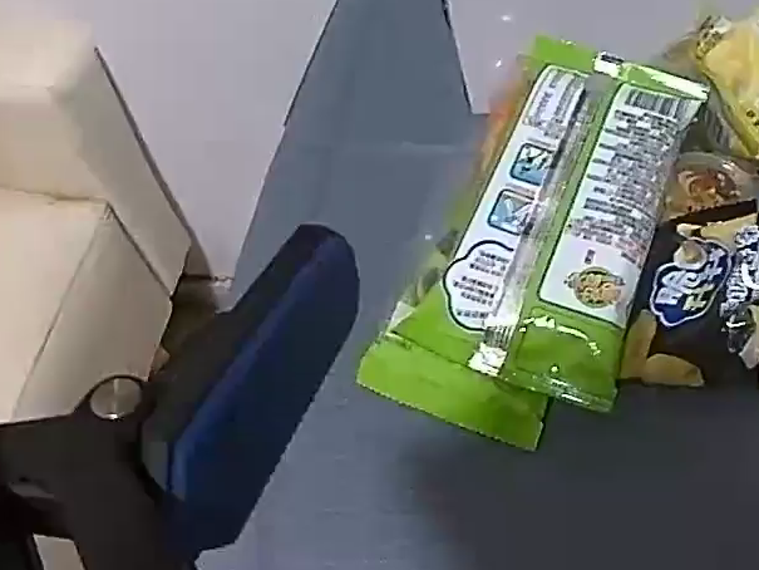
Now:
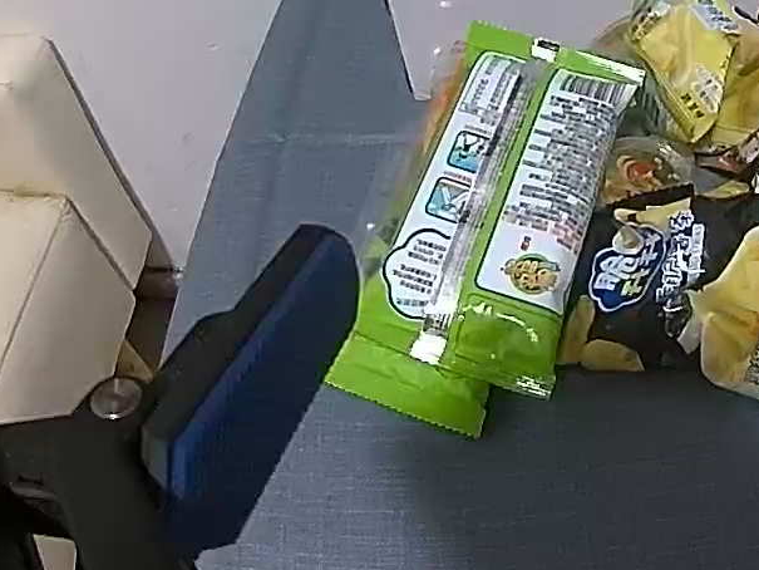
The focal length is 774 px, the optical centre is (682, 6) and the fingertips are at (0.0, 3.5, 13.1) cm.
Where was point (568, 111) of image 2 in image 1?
[633, 125]
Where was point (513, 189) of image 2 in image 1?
[577, 202]
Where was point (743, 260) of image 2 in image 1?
out of view
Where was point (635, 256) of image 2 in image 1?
[698, 271]
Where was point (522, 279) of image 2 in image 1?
[586, 292]
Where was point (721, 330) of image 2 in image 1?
out of view
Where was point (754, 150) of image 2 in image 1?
out of view
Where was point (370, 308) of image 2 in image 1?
[427, 318]
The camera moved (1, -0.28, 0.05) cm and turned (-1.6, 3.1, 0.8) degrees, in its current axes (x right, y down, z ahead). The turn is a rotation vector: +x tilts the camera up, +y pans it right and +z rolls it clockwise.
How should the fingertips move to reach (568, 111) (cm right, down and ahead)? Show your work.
Match in image 1: (633, 125)
Lens distortion: small
Without the rotation = (633, 125) rotated by (1.6, -3.1, -0.8) degrees = (593, 104)
Disparity in x = 593 - 568 = 25 px
Pixels from centre = 593 - 682 = -89 px
Depth = (focal length × move right - pixels from centre × move ahead) / disparity = (774 × 1 - (-89) × 0.05) / 25 = (774 - (-4.45)) / 25 = 778.45 / 25 = 31.1 cm
Right of the camera = (x - centre x) × depth / focal length = (568 - 682) × 31.1 / 774 = -4.6 cm
Down from the camera = (y - centre y) × depth / focal length = (111 - 6) × 31.1 / 774 = 4.2 cm
From the fingertips = (right, down, depth) - fingertips = (-4.6, 4.2, 31.1) - (0.0, 3.5, 13.1) = (-4.6, 0.7, 18.0) cm
Between the fingers? no
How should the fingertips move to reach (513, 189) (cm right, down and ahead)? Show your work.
Match in image 1: (577, 202)
Lens distortion: too large to triangulate
Estimated depth ≈ 27.8 cm
Right of the camera ≈ -6.3 cm
Down from the camera ≈ 6.8 cm
From the fingertips = (right, down, depth) - fingertips = (-6.3, 6.8, 27.8) - (0.0, 3.5, 13.1) = (-6.3, 3.3, 14.7) cm
Between the fingers? no
